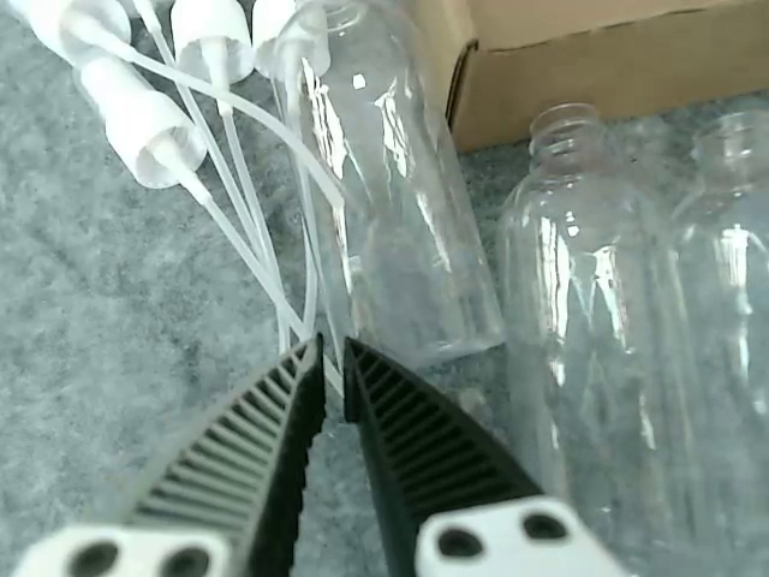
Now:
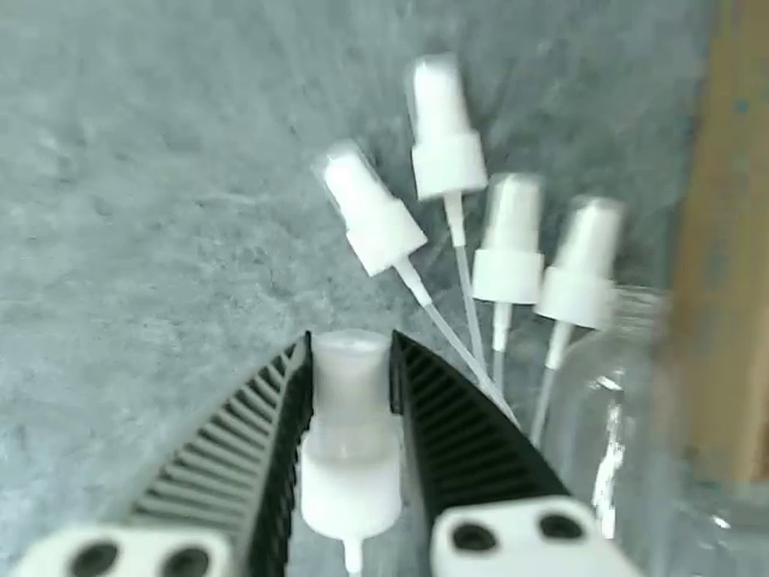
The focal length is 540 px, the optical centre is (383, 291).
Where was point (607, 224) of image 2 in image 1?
out of view
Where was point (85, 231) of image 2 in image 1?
out of view
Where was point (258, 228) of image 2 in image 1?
out of view
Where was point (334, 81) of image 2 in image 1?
out of view
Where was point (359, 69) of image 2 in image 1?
out of view
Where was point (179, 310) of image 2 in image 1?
out of view
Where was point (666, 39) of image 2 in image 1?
out of view
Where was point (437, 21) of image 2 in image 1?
out of view
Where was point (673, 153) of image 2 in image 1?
out of view
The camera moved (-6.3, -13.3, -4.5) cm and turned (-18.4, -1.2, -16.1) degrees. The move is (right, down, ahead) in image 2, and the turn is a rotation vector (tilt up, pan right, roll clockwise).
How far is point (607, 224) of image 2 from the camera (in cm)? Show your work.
In image 1: out of view, so can't triangulate
Estimated depth ≈ 18.5 cm
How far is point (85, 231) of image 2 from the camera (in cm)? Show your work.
In image 1: out of view, so can't triangulate
Estimated depth ≈ 20.8 cm
